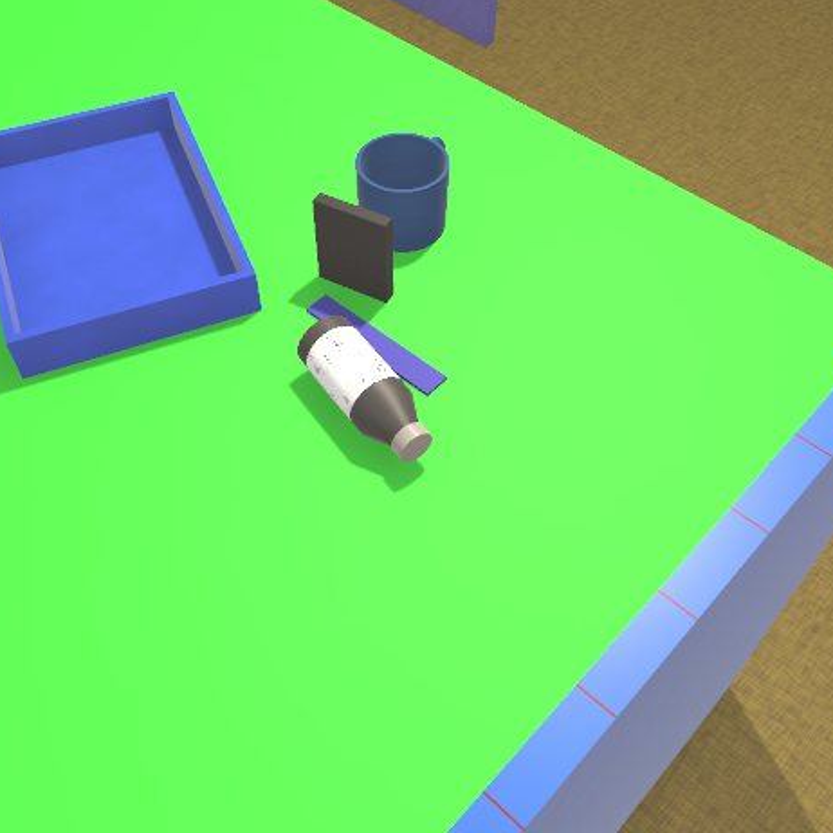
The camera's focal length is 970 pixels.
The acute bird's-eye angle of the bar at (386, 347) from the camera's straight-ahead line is 49 deg.
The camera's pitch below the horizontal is 53 deg.
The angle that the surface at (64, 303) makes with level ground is 0 deg.
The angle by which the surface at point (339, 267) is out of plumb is 0 deg.
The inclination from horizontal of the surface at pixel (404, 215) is 89 deg.
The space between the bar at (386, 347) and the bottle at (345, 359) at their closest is 11 mm.
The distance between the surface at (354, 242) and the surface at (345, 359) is 125 mm.
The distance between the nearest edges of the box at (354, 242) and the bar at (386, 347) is 18 mm.
